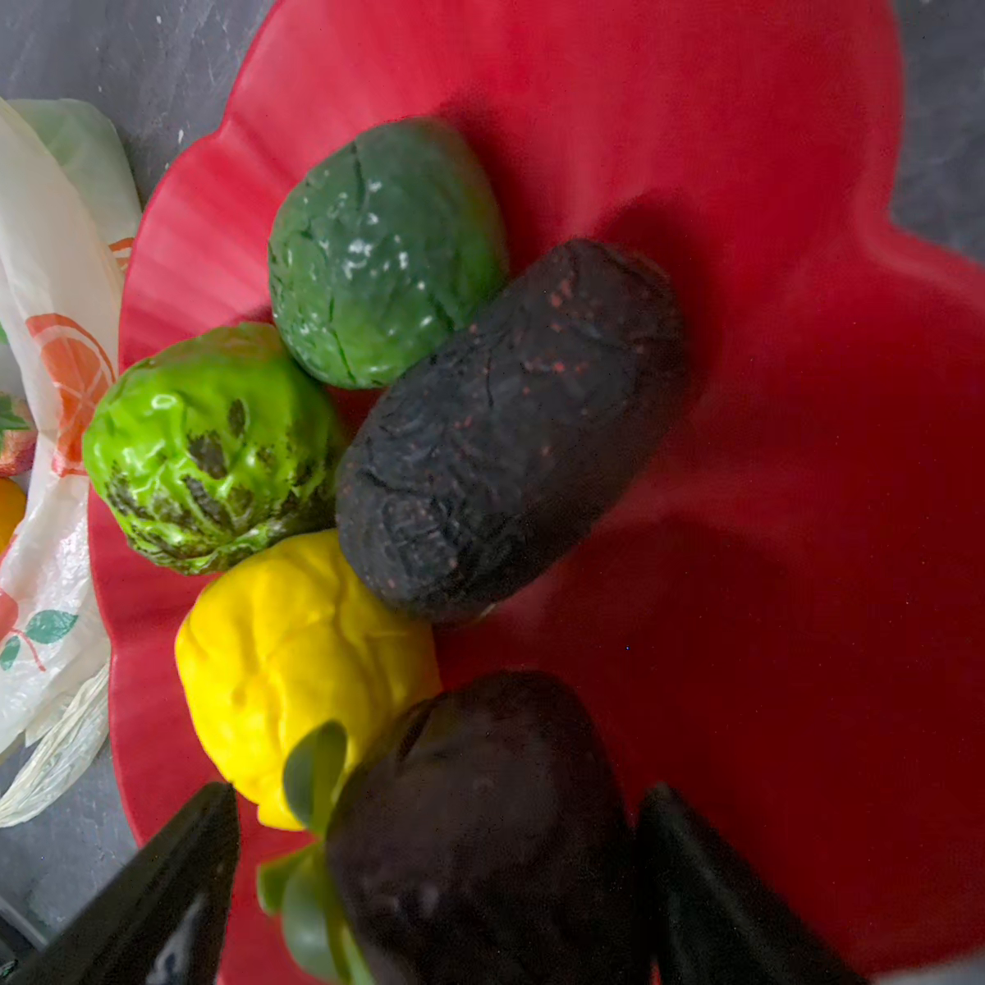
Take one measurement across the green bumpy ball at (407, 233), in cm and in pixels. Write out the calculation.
Physical size ≈ 5.7 cm
Edge pixels: (280, 328), (485, 176)
Size in the image = sqrt((485 - 280)^2 + (328 - 176)^2) = 255 px
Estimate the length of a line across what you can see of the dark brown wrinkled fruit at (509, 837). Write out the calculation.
Physical size ≈ 4.7 cm
Edge pixels: (327, 862), (627, 821)
Size in the image = sqrt((627 - 327)^2 + (862 - 821)^2) = 303 px
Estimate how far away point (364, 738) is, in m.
0.116
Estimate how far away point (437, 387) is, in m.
0.104
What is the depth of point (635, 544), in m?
0.128
